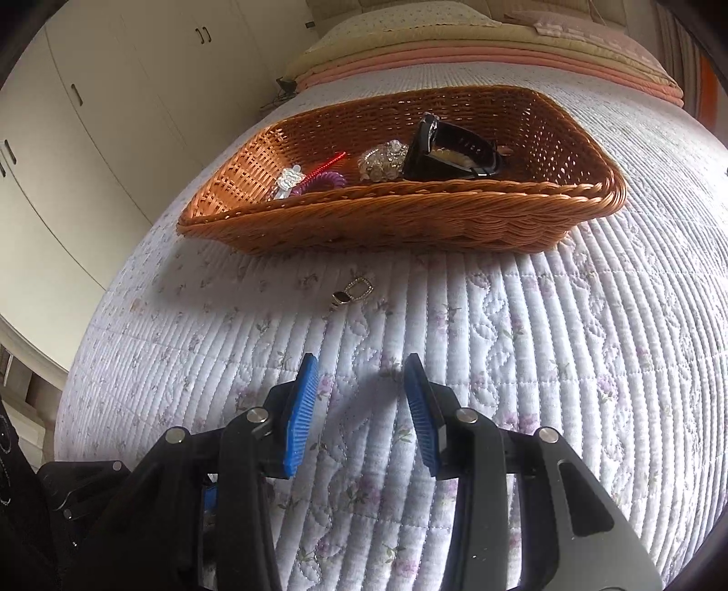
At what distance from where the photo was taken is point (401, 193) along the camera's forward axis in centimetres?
11.2

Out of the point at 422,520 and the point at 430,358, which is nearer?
the point at 422,520

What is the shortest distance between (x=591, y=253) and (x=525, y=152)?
0.109 metres

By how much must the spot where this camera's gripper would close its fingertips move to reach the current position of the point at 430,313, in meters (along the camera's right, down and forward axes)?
(0.033, -0.028, 0.012)

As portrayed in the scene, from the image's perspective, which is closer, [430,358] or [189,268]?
[430,358]

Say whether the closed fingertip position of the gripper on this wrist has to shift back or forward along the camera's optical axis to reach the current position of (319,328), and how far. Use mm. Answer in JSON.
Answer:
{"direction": "forward", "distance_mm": 25}

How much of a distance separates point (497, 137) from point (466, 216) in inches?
6.57

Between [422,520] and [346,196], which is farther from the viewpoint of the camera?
[346,196]

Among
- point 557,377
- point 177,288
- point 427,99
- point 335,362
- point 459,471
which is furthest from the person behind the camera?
point 177,288

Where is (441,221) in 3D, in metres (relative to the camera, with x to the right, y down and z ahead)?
(0.038, -0.036, 0.127)

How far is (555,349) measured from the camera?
10.9cm

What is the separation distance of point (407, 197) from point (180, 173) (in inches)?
53.30

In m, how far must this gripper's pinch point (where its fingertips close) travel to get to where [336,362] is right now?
0.018

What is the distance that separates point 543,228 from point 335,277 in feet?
0.403

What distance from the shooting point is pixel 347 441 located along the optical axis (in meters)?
0.114

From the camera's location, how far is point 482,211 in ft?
0.330

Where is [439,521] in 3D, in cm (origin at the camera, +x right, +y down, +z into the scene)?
(3.0, 8.9, 8.1)

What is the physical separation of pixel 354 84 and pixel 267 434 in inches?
33.36

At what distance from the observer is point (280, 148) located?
0.262 meters

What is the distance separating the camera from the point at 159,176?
90.3 cm

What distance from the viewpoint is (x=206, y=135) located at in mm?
1097

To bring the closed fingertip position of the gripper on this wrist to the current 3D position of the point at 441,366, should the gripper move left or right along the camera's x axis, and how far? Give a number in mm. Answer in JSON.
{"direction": "right", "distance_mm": 35}

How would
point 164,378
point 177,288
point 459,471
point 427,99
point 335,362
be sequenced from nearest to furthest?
1. point 459,471
2. point 335,362
3. point 164,378
4. point 427,99
5. point 177,288

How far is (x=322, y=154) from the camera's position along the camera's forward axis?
266 millimetres

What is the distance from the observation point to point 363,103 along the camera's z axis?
0.221m

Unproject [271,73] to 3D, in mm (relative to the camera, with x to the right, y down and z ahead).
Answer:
(-623, -1532, 1405)

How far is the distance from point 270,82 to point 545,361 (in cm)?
212.2
